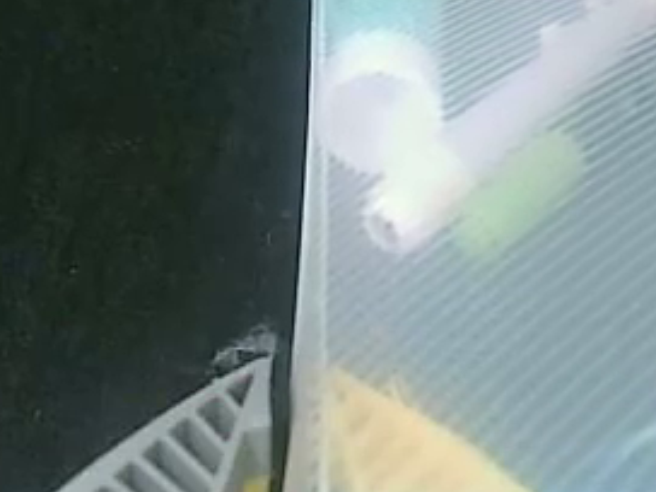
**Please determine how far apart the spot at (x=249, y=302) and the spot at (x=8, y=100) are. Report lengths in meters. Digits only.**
0.073

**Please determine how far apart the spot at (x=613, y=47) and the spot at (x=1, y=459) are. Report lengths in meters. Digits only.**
0.175

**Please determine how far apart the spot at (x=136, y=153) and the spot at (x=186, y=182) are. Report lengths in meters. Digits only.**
0.014

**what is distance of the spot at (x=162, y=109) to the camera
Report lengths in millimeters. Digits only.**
263

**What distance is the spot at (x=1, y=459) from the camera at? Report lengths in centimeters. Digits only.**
27.0

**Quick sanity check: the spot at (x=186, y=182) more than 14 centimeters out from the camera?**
yes

